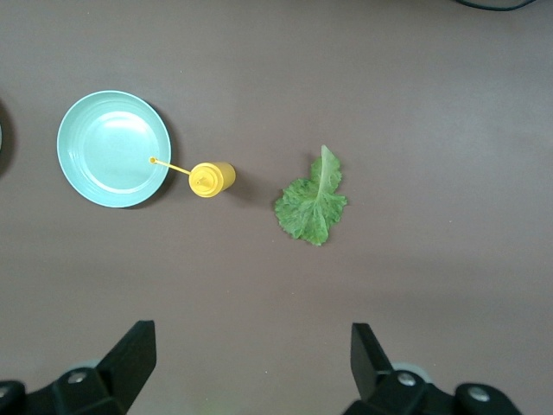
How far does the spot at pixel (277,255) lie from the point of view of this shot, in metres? about 0.617 metres
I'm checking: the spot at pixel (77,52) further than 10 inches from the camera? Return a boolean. true
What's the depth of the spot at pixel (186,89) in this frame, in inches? about 22.8 inches
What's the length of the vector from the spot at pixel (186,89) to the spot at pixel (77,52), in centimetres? about 20.0 centimetres
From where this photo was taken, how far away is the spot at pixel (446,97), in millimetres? about 570 millimetres
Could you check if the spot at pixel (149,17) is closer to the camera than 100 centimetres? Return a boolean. true
